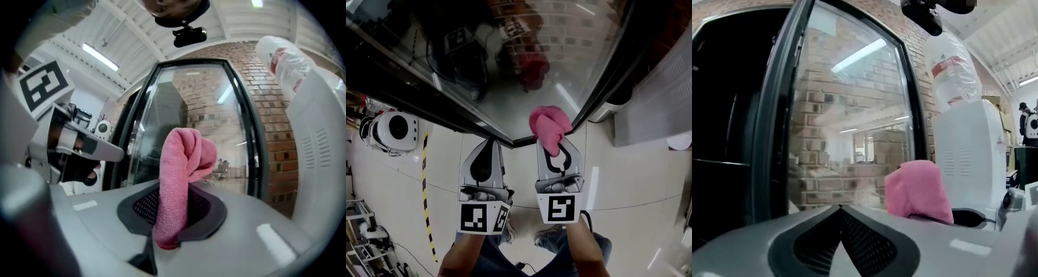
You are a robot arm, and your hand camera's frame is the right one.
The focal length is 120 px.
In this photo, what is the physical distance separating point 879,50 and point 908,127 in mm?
238

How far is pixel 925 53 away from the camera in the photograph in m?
0.680

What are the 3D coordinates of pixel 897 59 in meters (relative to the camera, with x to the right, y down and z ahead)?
(0.113, -0.259, 0.379)

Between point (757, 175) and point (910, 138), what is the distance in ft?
1.118

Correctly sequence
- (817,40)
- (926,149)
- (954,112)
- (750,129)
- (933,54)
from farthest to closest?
(933,54), (954,112), (750,129), (926,149), (817,40)

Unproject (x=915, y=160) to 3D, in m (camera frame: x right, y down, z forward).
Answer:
(0.136, 0.056, 0.330)

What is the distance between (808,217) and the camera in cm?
7.0

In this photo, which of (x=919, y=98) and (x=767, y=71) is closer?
(x=767, y=71)

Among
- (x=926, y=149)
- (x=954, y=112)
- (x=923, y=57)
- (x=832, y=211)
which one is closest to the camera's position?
(x=832, y=211)

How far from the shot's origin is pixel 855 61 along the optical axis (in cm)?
27.1

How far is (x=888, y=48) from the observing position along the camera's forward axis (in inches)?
14.29

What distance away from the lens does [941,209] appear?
139 mm

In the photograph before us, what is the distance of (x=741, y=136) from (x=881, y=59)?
58.6 cm

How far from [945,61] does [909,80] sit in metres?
0.406

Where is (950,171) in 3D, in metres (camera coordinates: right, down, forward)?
(0.395, 0.143, 0.519)

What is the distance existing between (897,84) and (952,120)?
35.6 cm

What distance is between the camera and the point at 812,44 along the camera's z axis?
0.192 meters

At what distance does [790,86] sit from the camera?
5.43 inches

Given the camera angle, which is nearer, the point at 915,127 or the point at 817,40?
the point at 817,40

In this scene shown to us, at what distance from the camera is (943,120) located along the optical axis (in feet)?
1.870

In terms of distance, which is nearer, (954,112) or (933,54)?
(954,112)

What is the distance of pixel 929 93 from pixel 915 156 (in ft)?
2.574

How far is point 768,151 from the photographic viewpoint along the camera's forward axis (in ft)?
0.324
